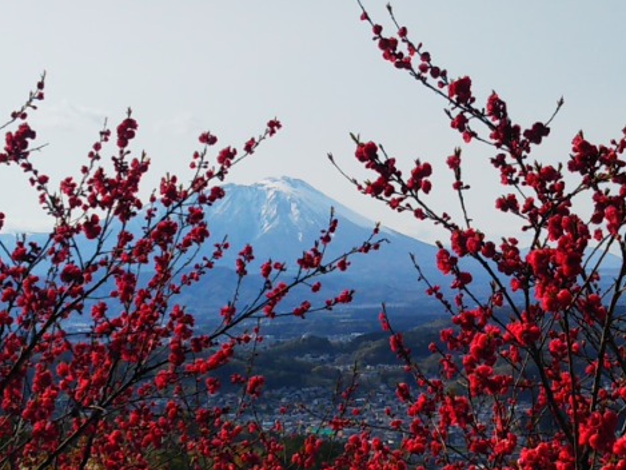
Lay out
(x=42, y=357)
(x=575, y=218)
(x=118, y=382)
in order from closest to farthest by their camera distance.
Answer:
(x=575, y=218) < (x=118, y=382) < (x=42, y=357)

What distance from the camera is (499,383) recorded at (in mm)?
4037

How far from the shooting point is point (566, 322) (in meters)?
3.79

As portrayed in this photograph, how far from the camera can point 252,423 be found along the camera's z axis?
36.1ft

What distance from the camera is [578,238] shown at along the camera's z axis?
352 centimetres

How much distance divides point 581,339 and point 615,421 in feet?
17.4

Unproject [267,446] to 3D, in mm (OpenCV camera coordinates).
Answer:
(-635, 3004, 9349)

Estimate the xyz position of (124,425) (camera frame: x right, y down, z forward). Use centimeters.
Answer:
(-231, 234, 818)

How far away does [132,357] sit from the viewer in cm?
610

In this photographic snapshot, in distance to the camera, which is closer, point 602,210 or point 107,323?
point 602,210

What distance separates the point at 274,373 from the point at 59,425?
61.9 metres

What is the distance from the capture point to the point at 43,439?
22.0 ft

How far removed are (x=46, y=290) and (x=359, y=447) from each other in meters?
6.16

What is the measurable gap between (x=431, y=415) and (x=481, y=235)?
2.74 meters

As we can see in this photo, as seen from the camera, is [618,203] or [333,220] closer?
[618,203]

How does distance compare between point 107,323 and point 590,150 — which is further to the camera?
point 107,323

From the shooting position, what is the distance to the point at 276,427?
13454mm

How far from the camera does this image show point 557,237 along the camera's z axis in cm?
357

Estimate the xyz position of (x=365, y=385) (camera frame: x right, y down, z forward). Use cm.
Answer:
(523, 1490, 6467)

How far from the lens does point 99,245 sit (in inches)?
247

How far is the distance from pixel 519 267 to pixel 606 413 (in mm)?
1002

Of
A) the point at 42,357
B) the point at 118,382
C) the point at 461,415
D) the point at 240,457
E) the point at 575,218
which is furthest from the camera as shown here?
the point at 240,457

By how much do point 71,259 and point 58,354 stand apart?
41.7 inches
